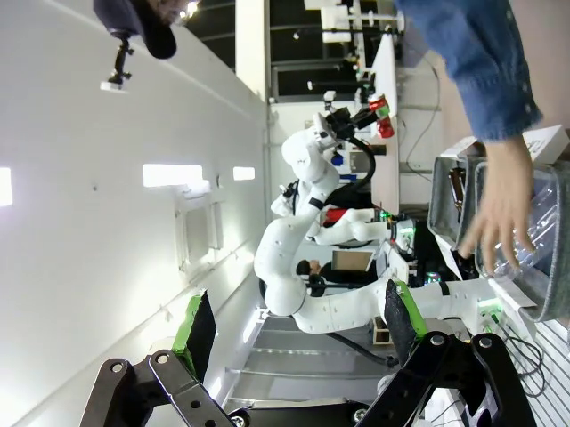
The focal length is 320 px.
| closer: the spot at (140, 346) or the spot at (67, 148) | the spot at (67, 148) |
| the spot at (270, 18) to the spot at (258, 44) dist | 2.9 feet |
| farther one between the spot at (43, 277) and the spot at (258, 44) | the spot at (258, 44) |
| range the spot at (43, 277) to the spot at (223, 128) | 10.1 feet |
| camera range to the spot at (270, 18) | 19.5 feet |
